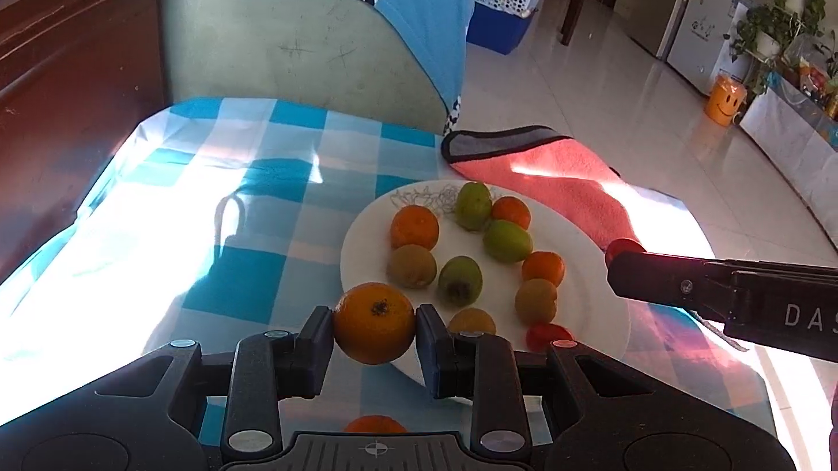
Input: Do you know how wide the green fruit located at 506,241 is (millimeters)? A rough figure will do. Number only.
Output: 35
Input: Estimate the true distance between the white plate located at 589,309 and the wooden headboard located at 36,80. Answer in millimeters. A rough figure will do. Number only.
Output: 408
